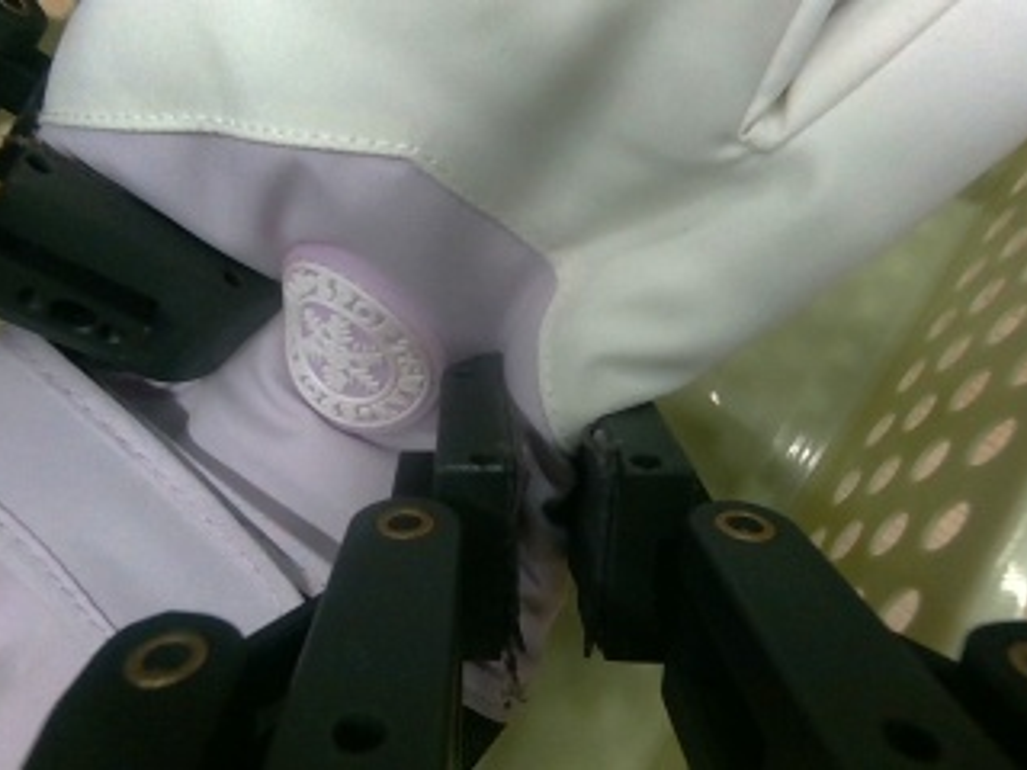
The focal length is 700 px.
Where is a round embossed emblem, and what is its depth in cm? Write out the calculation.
Position in the image: (354, 341)
Opposite edges: (282, 277), (423, 418)
Size in pixels = √((423 - 282)² + (418 - 277)²) = 199 px
Actual size ≈ 2.7 cm
Distance = focal length · actual size / size in pixels = 700 · 2.7 / 199 = 9.5 cm
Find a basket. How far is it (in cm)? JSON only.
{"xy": [1006, 322], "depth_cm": 12.7}
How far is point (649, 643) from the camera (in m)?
0.081
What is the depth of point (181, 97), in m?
0.085
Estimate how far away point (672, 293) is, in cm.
8.1
